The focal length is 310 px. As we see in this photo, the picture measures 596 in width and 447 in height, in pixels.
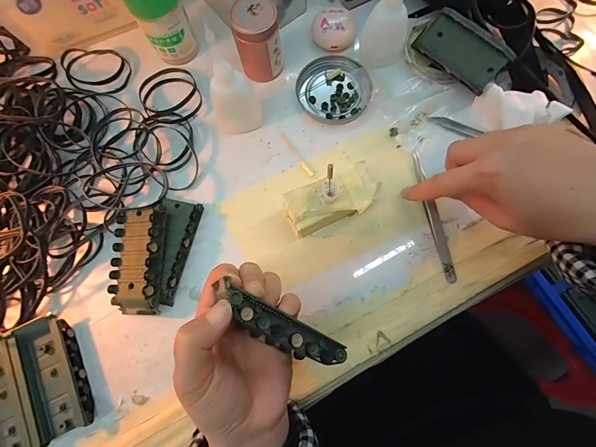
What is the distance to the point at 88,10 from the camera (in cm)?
33.5

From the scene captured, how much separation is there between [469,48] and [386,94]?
0.088m

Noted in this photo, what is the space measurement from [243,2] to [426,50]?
0.191 m

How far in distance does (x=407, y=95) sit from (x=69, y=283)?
0.384m

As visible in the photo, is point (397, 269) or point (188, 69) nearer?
point (397, 269)

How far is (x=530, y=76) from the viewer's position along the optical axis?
0.958ft

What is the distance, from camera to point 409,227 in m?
0.293

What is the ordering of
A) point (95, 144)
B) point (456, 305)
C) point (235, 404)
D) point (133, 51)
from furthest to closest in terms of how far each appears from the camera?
1. point (133, 51)
2. point (95, 144)
3. point (456, 305)
4. point (235, 404)

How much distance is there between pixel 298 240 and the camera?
0.299 m

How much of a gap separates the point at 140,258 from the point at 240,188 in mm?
110

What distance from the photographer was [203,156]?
32.5 centimetres

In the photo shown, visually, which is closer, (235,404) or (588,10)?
(235,404)

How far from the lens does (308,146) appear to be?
1.047 ft

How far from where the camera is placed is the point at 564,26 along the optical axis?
0.340 m

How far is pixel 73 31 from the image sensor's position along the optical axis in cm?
34.6

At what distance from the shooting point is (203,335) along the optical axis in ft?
0.570

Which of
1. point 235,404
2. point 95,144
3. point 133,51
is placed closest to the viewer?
point 235,404

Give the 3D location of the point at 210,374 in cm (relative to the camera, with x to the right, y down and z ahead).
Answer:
(-5.1, 8.9, 18.2)

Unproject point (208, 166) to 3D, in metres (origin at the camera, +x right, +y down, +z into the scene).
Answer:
(-0.092, -0.059, 0.322)

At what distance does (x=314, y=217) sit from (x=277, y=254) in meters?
0.058

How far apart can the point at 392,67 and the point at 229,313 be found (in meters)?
0.305

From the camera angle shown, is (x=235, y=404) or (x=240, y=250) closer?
(x=235, y=404)

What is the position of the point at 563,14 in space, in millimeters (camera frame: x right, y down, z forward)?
(303, -237, 340)
